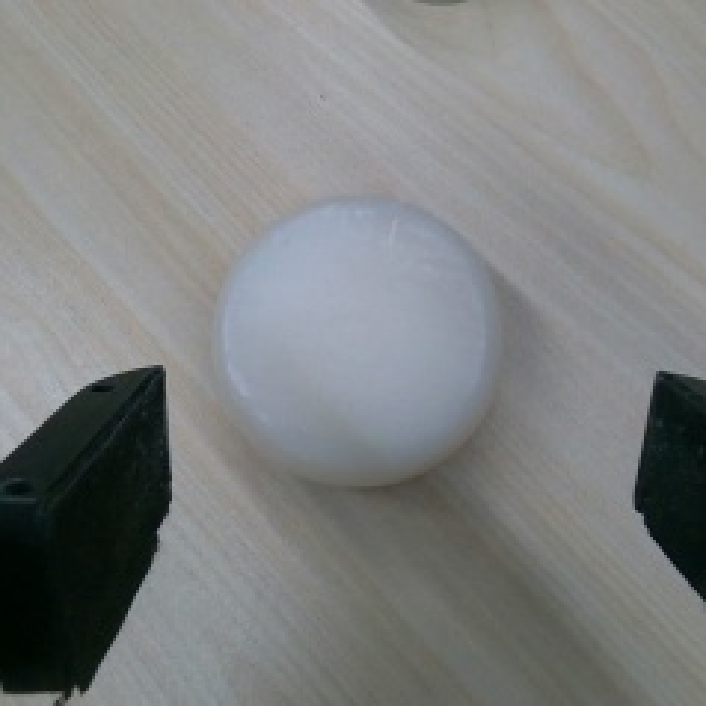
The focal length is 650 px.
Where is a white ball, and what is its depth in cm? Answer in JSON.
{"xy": [357, 324], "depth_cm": 13.9}
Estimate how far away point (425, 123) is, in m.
0.185
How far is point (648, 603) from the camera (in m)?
0.158
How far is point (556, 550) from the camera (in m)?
0.162
